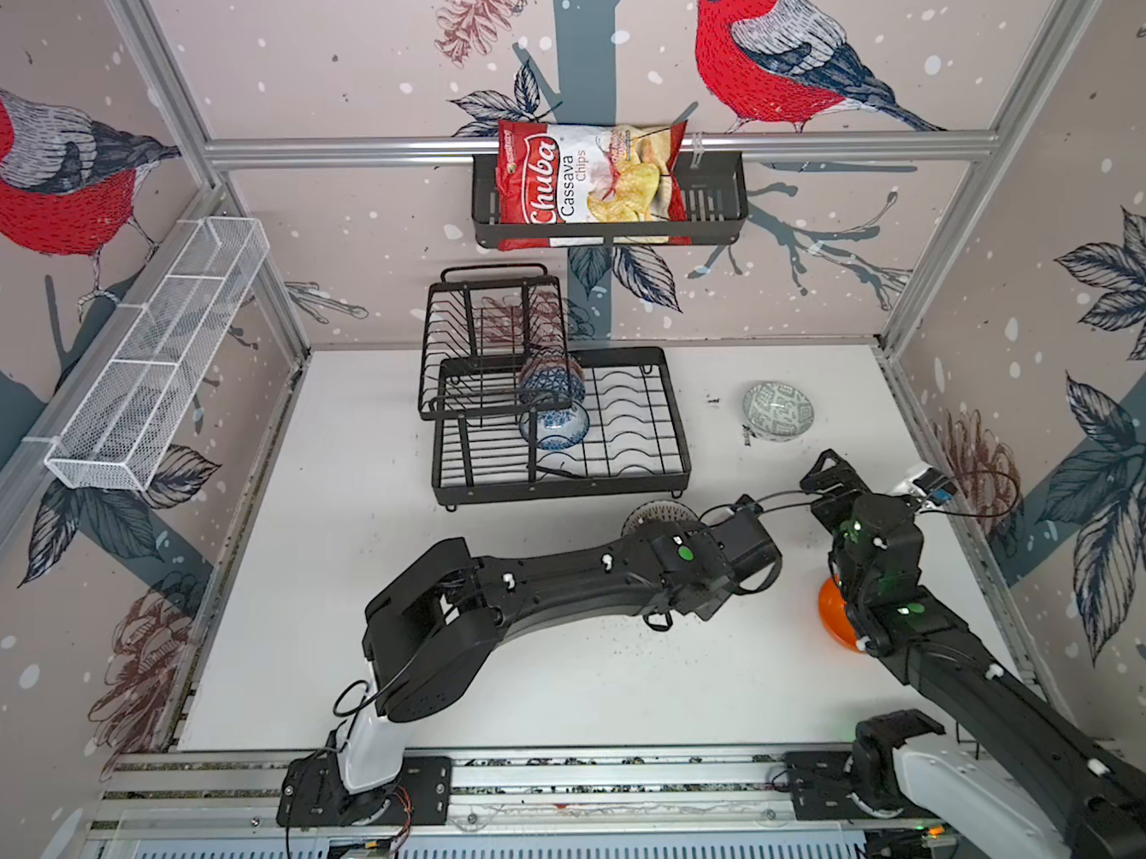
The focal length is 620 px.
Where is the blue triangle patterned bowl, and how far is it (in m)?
(552, 378), 1.125 m
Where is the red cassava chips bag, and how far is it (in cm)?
(558, 185), 91.3 cm
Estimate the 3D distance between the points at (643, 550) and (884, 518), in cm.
25.7
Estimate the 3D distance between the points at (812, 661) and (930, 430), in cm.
55.5
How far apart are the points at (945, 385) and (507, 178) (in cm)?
86.0
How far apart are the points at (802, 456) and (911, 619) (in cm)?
48.2
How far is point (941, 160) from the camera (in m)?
0.991
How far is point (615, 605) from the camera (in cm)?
56.3
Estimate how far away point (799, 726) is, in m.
0.806
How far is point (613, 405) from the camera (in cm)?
112.7
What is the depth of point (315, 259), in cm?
114.6
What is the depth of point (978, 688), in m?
0.527
